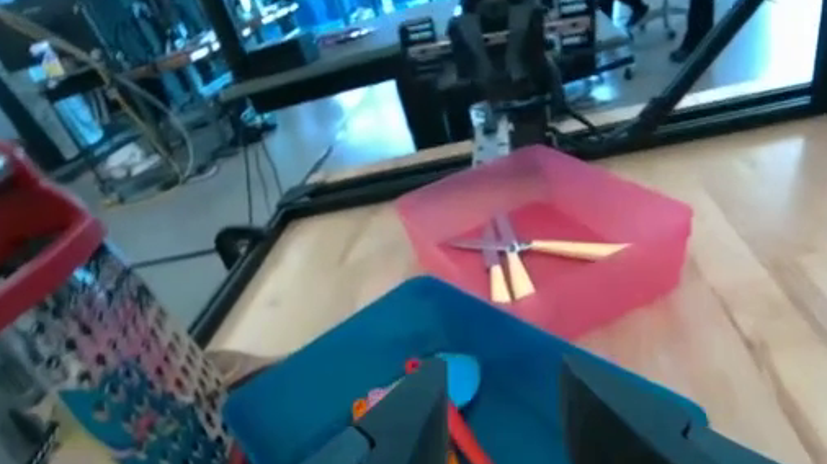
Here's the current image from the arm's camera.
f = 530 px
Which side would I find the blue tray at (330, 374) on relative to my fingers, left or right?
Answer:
Left.
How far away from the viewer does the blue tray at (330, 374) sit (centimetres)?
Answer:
40.0 centimetres.
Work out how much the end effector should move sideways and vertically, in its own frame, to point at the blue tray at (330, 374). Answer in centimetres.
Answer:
Left 10.0 centimetres / down 14.7 centimetres.
